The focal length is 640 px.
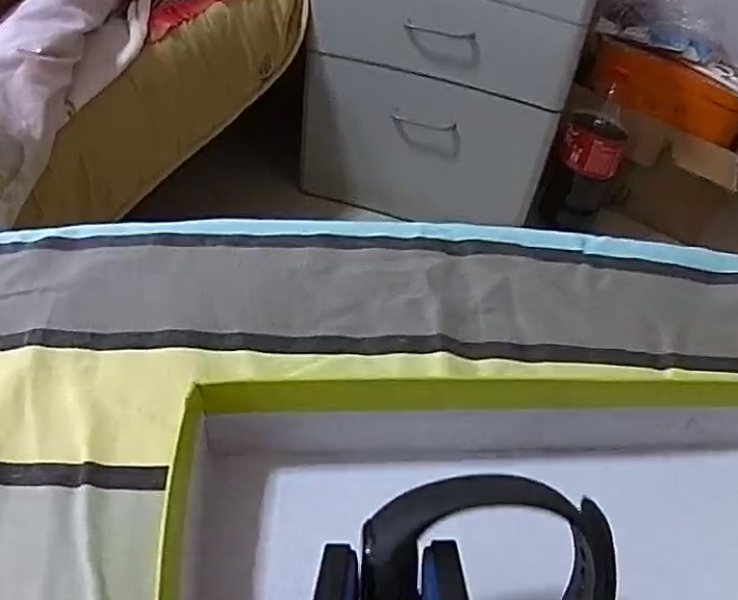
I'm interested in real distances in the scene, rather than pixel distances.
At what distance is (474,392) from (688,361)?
0.367 ft

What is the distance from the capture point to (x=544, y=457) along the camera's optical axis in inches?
7.32

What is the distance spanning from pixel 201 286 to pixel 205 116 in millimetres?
591

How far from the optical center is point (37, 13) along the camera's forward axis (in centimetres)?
50.3

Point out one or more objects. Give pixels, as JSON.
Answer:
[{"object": "black wristband", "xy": [563, 567]}]

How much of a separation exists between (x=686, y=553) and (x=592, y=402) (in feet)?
0.187

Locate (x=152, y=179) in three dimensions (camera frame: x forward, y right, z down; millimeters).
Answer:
(697, -246, -143)

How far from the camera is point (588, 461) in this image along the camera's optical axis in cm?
18.7

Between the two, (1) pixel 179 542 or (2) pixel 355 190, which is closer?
(1) pixel 179 542

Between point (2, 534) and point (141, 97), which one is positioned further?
point (141, 97)

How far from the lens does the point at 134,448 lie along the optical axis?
0.176 meters

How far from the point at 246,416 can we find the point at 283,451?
0.018m

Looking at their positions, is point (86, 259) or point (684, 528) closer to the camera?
point (684, 528)

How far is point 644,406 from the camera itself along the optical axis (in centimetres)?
18.1

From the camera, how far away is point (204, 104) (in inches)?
29.15

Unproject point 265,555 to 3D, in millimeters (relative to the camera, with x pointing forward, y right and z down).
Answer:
(156, -27, 66)

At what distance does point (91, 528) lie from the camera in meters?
0.156

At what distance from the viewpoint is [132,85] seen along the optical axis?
0.626 m
